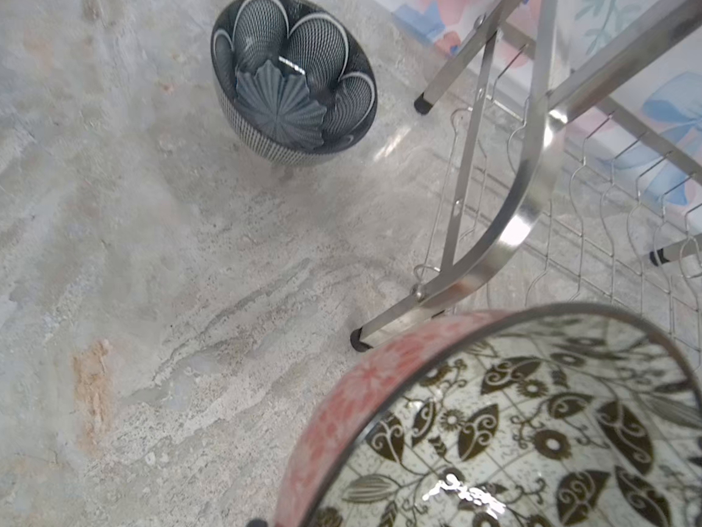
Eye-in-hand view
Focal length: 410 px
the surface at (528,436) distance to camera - 5.3in
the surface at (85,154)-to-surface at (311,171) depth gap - 3.2in
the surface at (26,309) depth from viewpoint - 8.0in
